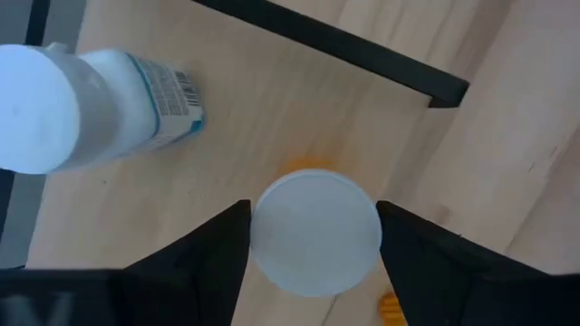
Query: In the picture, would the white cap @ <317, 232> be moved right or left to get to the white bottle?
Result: left
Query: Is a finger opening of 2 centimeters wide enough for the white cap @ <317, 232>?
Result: no
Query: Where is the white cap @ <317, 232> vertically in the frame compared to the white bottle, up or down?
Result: down
